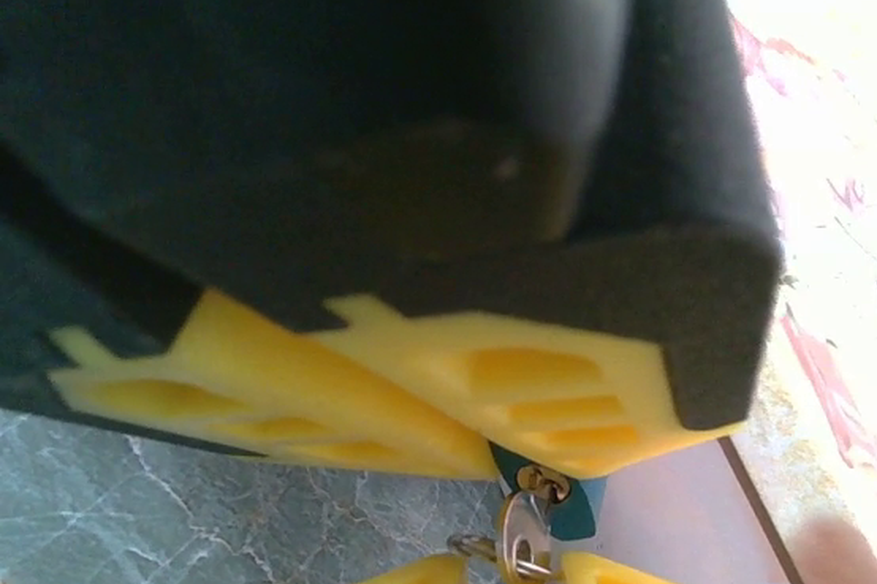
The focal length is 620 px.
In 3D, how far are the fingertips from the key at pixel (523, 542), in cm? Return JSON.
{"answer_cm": 1.1}
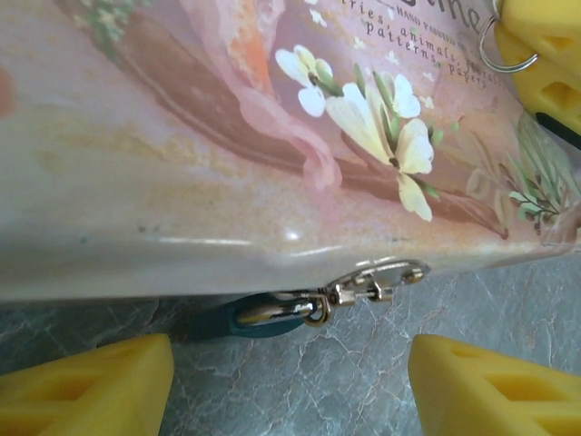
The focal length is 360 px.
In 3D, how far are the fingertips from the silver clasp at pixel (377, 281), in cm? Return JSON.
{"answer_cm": 3.7}
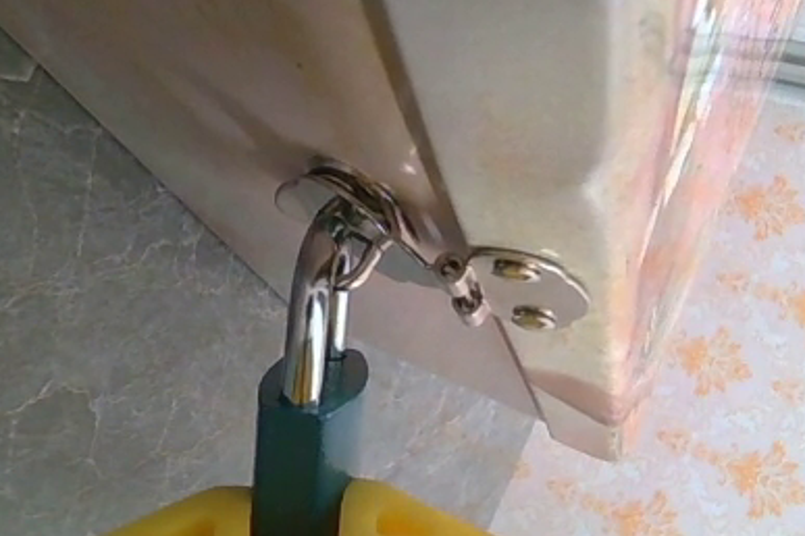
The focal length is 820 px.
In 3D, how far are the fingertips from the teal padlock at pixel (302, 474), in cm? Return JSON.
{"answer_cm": 1.4}
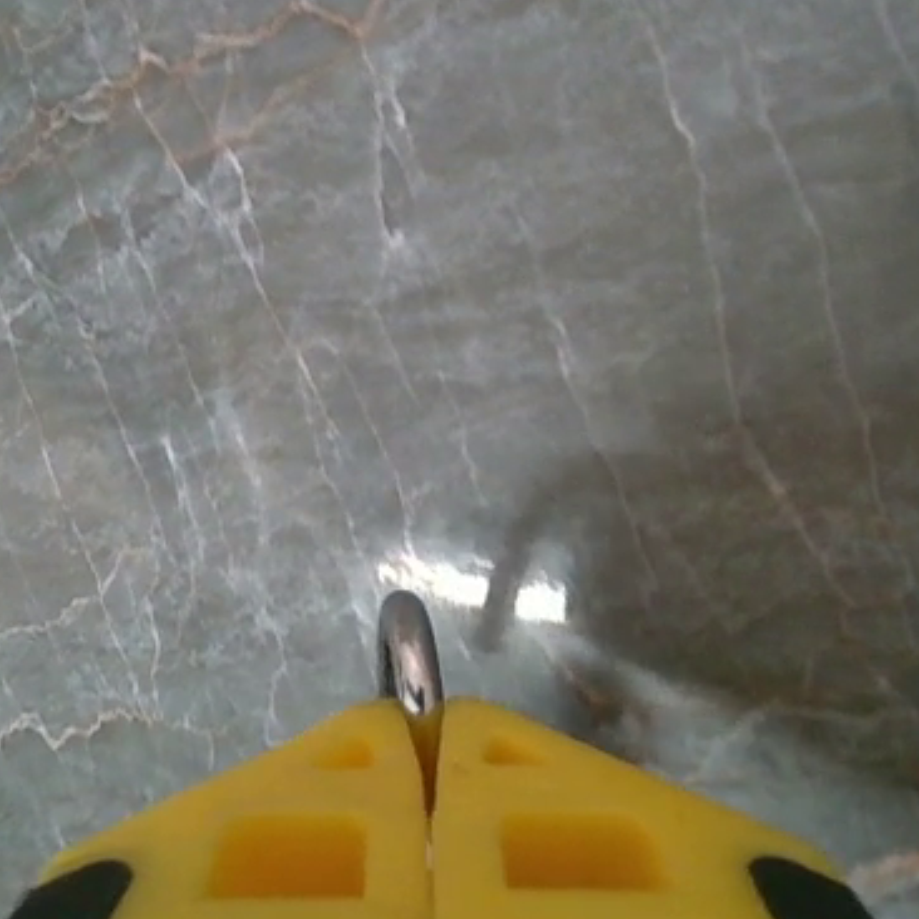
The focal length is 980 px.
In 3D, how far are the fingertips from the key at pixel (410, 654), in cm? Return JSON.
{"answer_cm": 1.0}
